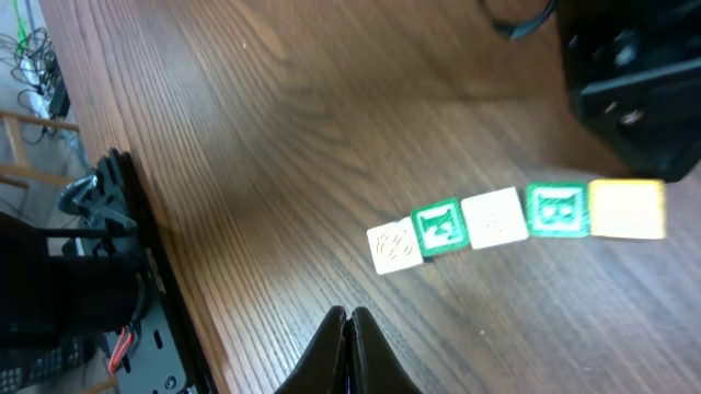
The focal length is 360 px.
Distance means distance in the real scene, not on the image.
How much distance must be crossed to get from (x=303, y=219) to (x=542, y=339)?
0.18m

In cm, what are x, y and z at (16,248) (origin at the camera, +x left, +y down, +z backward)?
(19.5, 3.2, -20.8)

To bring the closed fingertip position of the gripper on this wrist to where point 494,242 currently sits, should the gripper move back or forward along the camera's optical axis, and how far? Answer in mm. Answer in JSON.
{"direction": "forward", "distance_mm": 105}

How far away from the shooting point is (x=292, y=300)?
276 millimetres

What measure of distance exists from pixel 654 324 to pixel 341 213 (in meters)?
0.20

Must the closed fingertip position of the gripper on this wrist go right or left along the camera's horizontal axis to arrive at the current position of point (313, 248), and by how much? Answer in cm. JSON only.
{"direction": "left", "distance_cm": 2.6}

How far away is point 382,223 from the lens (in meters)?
0.26

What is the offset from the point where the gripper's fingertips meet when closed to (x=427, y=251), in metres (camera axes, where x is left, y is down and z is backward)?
(-0.048, -0.001, -0.118)

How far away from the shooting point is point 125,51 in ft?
1.40

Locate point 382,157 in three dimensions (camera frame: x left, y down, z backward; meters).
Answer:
(-0.027, -0.029, -0.268)

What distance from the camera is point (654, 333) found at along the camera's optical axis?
0.616ft

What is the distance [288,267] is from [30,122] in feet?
7.83

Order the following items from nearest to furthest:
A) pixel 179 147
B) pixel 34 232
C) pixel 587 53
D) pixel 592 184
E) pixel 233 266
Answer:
pixel 587 53
pixel 592 184
pixel 34 232
pixel 233 266
pixel 179 147

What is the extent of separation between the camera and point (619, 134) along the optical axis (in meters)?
0.15

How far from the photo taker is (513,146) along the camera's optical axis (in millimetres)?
233

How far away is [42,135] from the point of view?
2183 millimetres

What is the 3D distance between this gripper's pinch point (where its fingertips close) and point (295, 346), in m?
0.20

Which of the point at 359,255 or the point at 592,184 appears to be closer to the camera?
the point at 592,184

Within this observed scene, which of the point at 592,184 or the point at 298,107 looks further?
the point at 298,107

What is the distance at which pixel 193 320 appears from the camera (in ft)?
1.02

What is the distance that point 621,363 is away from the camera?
0.625ft

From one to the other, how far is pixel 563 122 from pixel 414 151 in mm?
96

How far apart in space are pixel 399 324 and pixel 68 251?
267 mm

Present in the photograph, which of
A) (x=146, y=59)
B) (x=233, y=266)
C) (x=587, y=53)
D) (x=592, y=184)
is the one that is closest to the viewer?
(x=587, y=53)

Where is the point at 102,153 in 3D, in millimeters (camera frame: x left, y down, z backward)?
(283, -48, -407)

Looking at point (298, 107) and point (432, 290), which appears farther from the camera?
point (298, 107)

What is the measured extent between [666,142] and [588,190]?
0.04 metres
